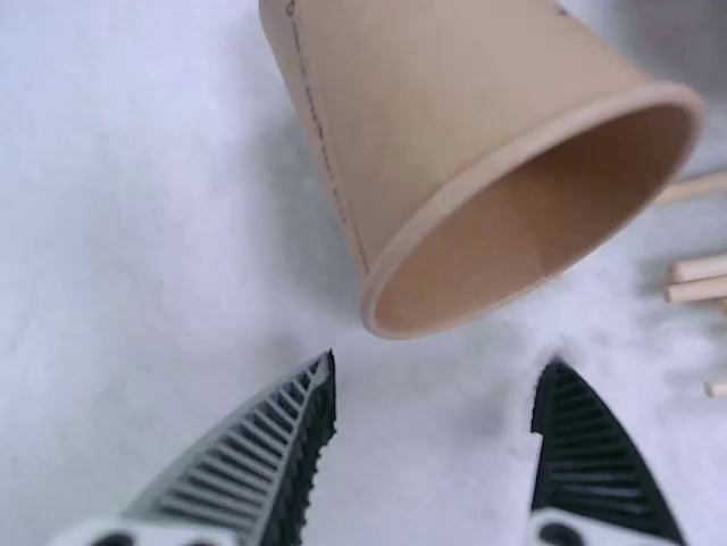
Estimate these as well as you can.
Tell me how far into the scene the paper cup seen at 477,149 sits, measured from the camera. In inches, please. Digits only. 3.1
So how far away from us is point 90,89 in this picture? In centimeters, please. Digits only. 17.1
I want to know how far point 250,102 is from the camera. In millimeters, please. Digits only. 164
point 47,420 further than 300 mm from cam nope
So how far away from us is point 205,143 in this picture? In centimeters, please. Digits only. 16.5
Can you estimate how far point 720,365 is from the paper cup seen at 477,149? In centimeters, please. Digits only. 11.6
